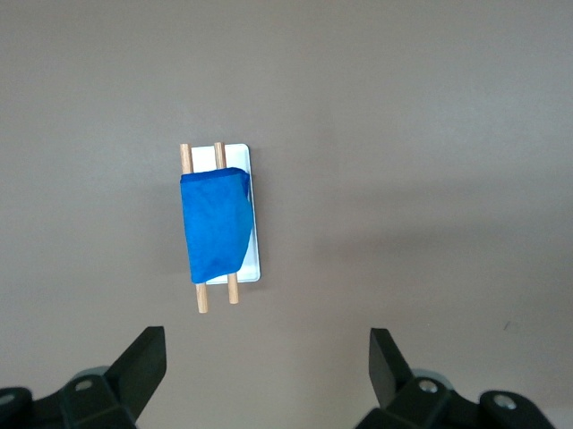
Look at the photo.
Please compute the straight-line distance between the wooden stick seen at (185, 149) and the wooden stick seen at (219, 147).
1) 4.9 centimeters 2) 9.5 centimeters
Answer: 1) 4.9 centimeters
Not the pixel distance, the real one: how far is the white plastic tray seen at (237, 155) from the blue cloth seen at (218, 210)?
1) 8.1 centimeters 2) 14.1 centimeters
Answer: 2) 14.1 centimeters
